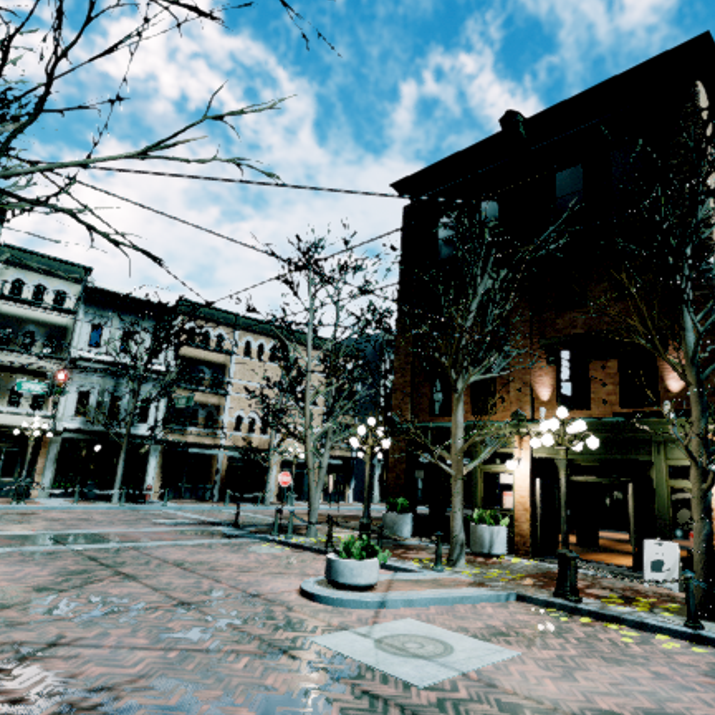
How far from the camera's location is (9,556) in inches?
479

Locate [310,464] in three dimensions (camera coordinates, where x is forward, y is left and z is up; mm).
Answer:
(17518, 1477, -3485)

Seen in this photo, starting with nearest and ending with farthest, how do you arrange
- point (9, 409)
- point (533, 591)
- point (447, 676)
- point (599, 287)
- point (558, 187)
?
point (447, 676), point (533, 591), point (599, 287), point (558, 187), point (9, 409)

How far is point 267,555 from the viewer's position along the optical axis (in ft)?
46.9

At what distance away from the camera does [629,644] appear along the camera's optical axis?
780 centimetres

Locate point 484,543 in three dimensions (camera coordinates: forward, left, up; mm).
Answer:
(15083, -3665, -5308)

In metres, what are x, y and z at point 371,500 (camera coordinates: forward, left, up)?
(40.53, -1.22, -10.87)

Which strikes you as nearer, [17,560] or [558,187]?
[17,560]

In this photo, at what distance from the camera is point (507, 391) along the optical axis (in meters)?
16.7

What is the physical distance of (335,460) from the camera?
36021 mm

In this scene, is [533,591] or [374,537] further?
[374,537]

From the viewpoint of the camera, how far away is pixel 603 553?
17155mm

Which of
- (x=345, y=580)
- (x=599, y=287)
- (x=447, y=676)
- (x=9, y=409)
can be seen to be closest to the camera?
(x=447, y=676)

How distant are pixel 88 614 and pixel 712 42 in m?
19.0

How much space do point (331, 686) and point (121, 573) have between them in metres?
6.92

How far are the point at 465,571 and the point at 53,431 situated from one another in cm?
2342

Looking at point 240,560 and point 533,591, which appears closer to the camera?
point 533,591

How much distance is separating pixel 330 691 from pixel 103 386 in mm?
27387

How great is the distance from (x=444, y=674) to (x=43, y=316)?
28.6 meters

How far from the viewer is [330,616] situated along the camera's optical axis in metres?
8.57

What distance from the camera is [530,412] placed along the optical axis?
15.7 meters

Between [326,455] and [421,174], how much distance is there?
1157 centimetres

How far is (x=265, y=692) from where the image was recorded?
5.55 meters
